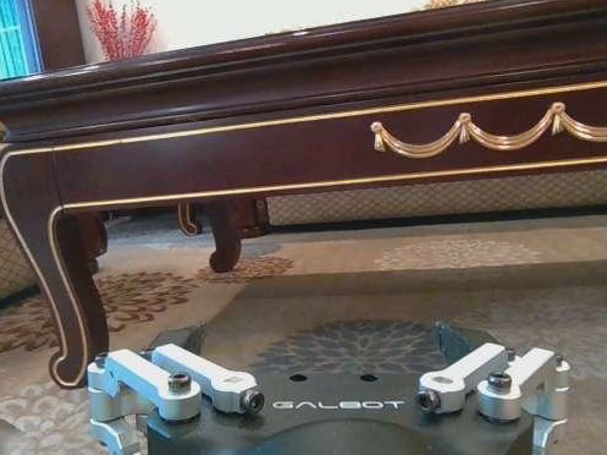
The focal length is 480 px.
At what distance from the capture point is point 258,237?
197.0cm

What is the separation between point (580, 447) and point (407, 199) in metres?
1.35

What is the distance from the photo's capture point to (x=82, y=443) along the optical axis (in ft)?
2.17

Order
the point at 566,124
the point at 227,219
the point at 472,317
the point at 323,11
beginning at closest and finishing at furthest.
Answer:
the point at 566,124 < the point at 472,317 < the point at 227,219 < the point at 323,11

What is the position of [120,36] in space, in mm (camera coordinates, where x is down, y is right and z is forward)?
(-1128, -1080, 2782)

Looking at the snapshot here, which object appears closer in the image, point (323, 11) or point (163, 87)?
point (163, 87)

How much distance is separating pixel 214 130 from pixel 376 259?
892 millimetres

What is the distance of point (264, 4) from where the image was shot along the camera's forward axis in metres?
2.74

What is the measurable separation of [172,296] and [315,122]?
2.680 feet

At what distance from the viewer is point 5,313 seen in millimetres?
1293

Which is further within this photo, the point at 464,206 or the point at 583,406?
the point at 464,206

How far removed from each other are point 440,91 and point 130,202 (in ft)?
1.56

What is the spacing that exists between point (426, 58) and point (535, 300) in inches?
25.08

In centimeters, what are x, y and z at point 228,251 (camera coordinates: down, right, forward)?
(7.4, -23.4, 150.5)

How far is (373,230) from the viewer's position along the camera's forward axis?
188.0 centimetres

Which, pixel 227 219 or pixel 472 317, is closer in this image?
pixel 472 317

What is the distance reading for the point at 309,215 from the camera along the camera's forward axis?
1.94 m

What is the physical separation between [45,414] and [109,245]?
146.7cm

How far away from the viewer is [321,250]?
166.5 cm

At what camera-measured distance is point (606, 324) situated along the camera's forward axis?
0.86 m

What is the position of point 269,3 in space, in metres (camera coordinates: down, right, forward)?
(-1.295, -0.198, 2.737)

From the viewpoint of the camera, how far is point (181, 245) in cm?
199.0

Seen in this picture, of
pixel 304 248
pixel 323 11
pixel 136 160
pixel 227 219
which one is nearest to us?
pixel 136 160
